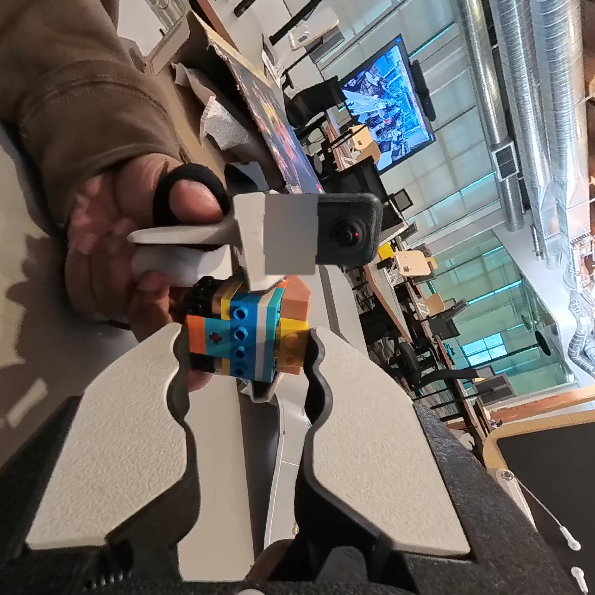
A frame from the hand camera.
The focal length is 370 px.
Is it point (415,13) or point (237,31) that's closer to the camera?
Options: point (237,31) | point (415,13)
point (237,31)
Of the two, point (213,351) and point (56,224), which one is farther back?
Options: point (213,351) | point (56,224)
point (56,224)
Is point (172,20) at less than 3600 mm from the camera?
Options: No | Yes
Yes
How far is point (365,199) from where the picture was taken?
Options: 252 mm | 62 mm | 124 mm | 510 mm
252 mm
